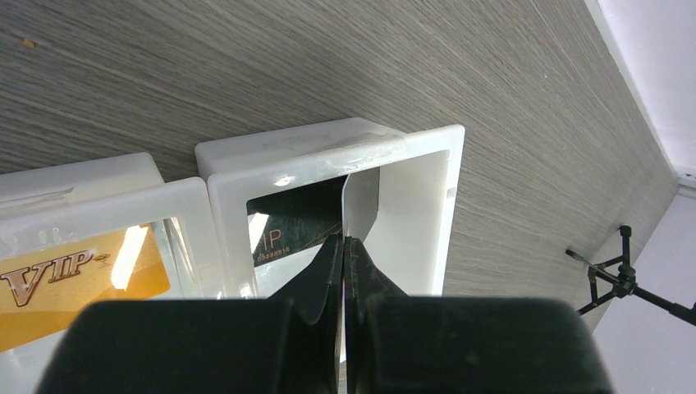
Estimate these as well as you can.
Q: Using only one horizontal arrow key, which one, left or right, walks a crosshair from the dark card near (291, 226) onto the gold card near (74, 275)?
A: left
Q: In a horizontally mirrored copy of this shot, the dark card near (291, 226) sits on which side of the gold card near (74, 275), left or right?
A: left
